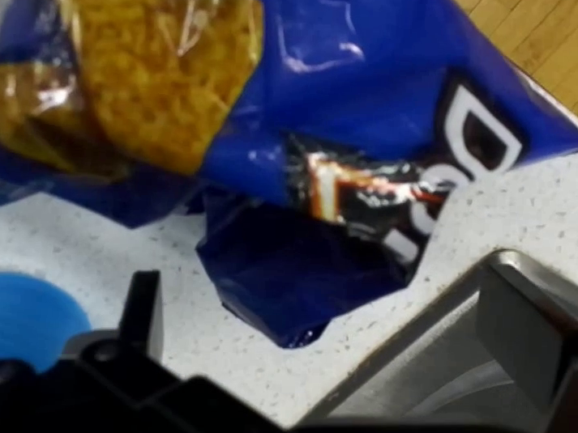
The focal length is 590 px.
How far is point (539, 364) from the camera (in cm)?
13.0
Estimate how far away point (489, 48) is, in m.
0.132
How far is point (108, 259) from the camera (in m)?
0.201
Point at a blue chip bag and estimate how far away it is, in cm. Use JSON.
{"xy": [253, 82], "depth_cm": 11.1}
